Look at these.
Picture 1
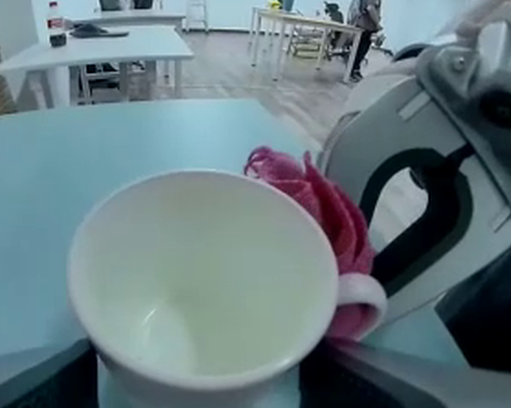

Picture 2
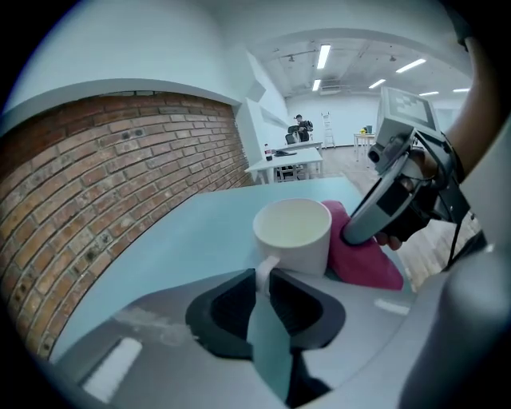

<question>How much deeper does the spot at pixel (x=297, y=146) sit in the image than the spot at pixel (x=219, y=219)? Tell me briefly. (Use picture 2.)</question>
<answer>I'd say 1.69 m.</answer>
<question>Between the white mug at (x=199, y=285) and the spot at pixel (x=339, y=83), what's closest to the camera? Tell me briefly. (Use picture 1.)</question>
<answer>The nearer one is the white mug at (x=199, y=285).</answer>
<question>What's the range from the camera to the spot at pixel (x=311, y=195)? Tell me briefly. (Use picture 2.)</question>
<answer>0.33 m or so.</answer>
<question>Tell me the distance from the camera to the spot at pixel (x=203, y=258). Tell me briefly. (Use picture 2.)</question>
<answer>That's 0.23 m.</answer>
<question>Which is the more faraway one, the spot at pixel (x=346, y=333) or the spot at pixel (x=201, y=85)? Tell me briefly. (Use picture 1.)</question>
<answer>The spot at pixel (x=201, y=85) sits farther back.</answer>
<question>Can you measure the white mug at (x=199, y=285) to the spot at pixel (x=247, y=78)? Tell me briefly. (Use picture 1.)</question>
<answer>The distance is about 3.19 m.</answer>
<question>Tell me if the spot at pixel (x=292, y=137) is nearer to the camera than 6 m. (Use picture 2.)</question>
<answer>yes</answer>
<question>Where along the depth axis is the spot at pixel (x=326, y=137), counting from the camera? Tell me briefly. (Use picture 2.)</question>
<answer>3.86 m.</answer>
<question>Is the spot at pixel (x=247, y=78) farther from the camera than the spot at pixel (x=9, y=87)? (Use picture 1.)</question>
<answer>yes</answer>
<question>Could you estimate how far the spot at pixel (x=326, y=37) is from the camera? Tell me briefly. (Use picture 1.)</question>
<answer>I'd say 3.53 m.</answer>
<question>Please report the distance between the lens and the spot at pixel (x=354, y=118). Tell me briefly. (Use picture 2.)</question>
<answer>Roughly 3.09 m from the viewpoint.</answer>
